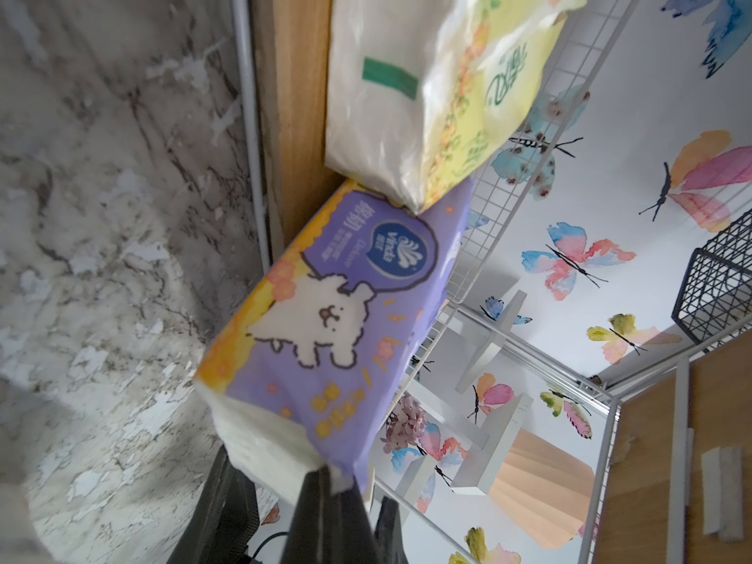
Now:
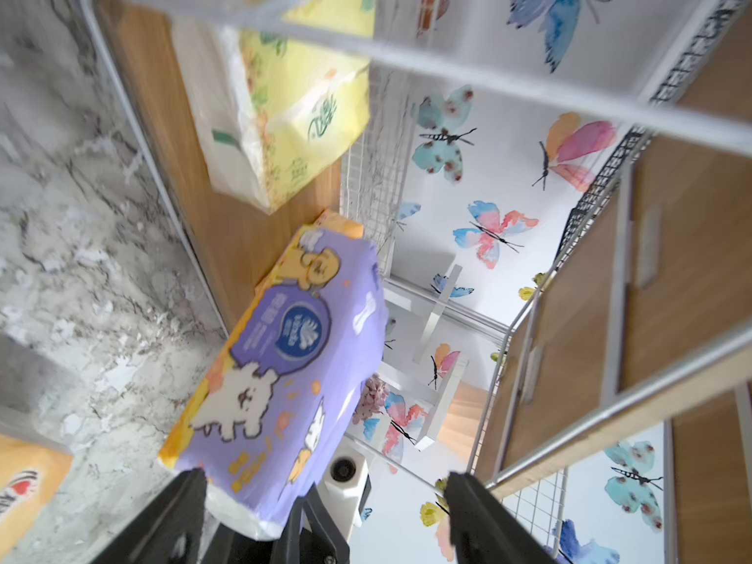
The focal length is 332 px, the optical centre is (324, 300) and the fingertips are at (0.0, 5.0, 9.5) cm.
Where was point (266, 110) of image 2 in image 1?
[490, 25]
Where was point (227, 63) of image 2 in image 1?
out of view
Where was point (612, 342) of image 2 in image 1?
out of view
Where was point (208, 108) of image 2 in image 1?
[377, 15]
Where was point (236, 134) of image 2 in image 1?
[417, 66]
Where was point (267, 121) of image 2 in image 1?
[482, 48]
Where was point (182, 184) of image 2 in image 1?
[286, 144]
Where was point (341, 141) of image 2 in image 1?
[512, 120]
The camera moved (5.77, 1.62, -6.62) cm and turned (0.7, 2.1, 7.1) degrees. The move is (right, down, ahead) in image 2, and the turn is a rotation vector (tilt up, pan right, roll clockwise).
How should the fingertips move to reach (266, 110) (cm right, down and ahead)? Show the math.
Same point in image 1: (490, 25)
Lens distortion: small
With the camera's turn undone = (490, 25) rotated by (-0.7, -2.1, -7.1) degrees = (440, 19)
Shift in x = 440 − 266 = 174 px
Pixels from centre = 440 − 324 = 116 px
Depth = (focal length × move right − pixels from centre × move ahead) ÷ shift = (332 × 5.77 − 116 × (-6.62)) ÷ 174 = (1915.64 − (-767.92)) ÷ 174 = 2683.56 ÷ 174 = 15.4 cm
Right of the camera ≈ -2.8 cm
Down from the camera ≈ -8.3 cm
Offset = (right, down, depth) − fingertips = (-2.8, -8.3, 15.4) − (0.0, 5.0, 9.5) = (-2.8, -13.3, 5.9) cm
Is that point where the fingertips would close? no
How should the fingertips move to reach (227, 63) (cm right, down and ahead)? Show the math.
Same point in image 1: out of view, so can't triangulate
Depth by eye ≈ 13.4 cm
Right of the camera ≈ -3.9 cm
Down from the camera ≈ -9.0 cm
Offset = (right, down, depth) − fingertips = (-3.9, -9.0, 13.4) − (0.0, 5.0, 9.5) = (-3.9, -14.0, 3.9) cm
Is that point where the fingertips would close? no
